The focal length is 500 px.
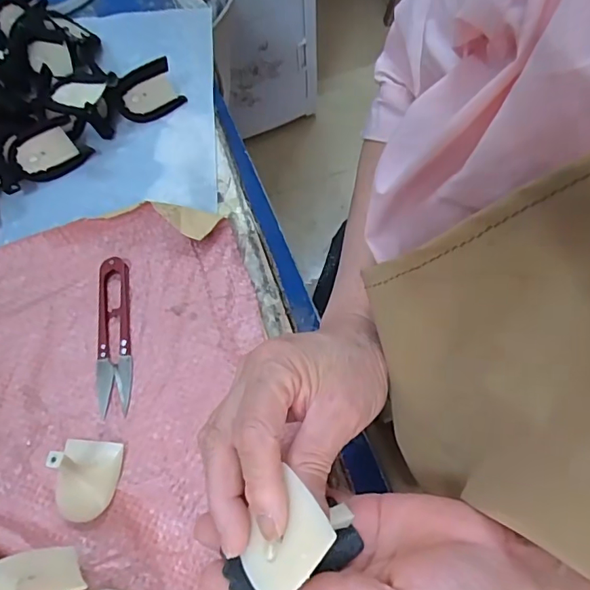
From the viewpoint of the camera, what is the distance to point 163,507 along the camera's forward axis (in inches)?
12.59

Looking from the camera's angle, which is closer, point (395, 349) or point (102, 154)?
point (395, 349)

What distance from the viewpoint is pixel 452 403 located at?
26.6 centimetres

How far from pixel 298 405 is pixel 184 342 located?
0.482ft

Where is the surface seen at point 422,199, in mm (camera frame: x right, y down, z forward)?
(67, -50, 260)

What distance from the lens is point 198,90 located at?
17.34 inches

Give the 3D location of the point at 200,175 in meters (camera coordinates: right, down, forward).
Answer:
(-0.079, -0.099, 0.414)

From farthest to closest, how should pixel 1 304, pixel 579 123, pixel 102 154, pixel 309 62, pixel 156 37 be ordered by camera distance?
pixel 309 62 > pixel 156 37 > pixel 102 154 > pixel 1 304 > pixel 579 123

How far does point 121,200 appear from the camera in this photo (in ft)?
1.337

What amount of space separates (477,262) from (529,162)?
0.150 ft

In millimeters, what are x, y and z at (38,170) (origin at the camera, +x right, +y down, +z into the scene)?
(-212, -103, 411)

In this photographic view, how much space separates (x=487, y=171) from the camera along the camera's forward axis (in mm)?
216

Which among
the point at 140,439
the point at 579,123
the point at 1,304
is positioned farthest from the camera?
the point at 1,304

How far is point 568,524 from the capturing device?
190 mm

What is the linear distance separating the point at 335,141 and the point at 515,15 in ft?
3.398

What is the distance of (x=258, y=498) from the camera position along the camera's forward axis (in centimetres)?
21.4

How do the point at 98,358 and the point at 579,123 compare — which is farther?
the point at 98,358

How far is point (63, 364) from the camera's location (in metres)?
0.359

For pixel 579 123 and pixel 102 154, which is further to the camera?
pixel 102 154

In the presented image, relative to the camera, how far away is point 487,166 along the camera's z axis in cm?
21.5

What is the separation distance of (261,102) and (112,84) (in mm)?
760

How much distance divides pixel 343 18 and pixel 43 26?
3.299ft

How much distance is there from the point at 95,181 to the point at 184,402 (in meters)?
0.205
